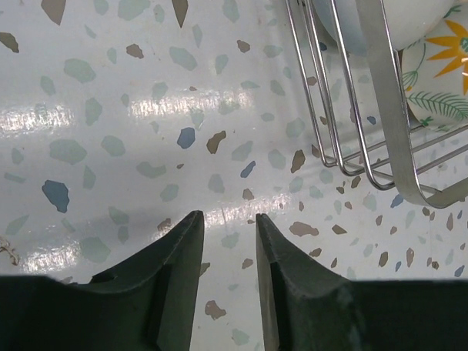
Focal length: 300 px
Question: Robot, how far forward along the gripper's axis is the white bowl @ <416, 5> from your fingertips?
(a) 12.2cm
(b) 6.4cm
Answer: (a) 12.2cm

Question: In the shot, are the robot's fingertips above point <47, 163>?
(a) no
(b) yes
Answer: (a) no

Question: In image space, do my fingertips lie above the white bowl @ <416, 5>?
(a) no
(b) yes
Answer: (a) no

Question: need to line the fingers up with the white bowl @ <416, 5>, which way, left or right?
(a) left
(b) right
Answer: (b) right

